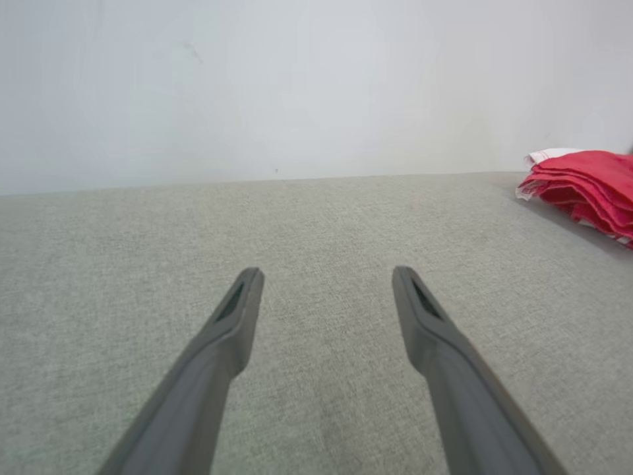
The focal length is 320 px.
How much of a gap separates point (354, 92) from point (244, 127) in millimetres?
192

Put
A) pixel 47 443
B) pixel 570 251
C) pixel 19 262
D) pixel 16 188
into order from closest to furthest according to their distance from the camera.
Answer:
pixel 47 443 < pixel 19 262 < pixel 570 251 < pixel 16 188

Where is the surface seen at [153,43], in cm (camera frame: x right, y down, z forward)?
(-19.8, -23.4, 37.7)

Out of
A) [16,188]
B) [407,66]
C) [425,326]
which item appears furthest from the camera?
[407,66]

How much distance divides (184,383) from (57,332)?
0.357 feet

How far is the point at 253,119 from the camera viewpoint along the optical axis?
0.486 metres

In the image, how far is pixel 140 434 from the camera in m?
0.054

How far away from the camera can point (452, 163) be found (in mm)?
710

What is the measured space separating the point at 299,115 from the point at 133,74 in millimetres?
237

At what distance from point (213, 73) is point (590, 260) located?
0.465m

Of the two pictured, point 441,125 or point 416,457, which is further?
point 441,125

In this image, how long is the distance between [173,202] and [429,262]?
18.3 centimetres

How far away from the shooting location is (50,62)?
345 millimetres

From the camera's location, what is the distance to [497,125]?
69.6 centimetres

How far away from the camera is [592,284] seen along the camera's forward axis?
0.223 meters

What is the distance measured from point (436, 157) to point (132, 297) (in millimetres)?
666

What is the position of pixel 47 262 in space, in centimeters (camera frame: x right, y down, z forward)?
(-14.1, 1.3, 16.6)

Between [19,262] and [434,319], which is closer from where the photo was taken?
[434,319]

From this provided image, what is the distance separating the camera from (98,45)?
0.355 m

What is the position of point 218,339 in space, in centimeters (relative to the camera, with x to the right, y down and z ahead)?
(-2.3, 2.4, 7.5)

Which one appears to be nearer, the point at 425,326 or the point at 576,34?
the point at 425,326

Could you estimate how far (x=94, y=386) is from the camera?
0.387 feet

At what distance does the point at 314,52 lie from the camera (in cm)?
46.4
